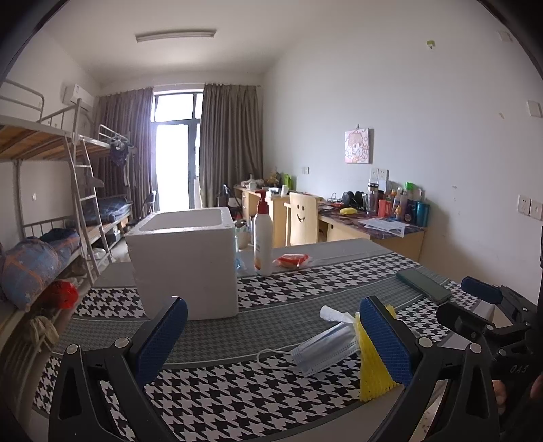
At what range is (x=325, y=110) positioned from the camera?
1.87 m

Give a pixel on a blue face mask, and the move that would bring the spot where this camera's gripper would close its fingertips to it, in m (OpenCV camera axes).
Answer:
[322,347], offset (0.061, 0.100, 0.096)

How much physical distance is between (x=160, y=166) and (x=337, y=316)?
4.04 meters

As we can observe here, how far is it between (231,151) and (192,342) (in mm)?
3819

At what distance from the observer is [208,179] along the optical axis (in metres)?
3.60

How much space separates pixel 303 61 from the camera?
6.640 feet

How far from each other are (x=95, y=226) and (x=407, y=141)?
3121 millimetres

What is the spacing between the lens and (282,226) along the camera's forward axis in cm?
208.1

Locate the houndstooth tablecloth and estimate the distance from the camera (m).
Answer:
[238,394], 0.196 m

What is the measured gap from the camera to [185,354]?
24.9 cm

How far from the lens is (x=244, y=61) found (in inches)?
108.85

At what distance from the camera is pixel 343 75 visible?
148.4 cm

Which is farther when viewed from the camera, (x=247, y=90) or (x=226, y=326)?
(x=247, y=90)

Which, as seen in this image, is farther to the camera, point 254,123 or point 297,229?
point 254,123

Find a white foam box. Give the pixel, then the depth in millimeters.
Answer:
(185, 264), 291 millimeters

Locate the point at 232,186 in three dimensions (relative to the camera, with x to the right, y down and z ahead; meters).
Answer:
(-0.756, -0.932, 3.785)

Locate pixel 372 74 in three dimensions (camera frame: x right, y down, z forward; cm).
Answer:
(81.6, -132.7, 117.9)

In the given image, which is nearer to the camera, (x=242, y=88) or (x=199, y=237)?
(x=199, y=237)

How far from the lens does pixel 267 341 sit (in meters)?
0.29

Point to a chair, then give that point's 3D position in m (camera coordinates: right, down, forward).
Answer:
(302, 219), at (0.199, -0.119, 1.403)

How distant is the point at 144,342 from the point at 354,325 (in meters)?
0.23
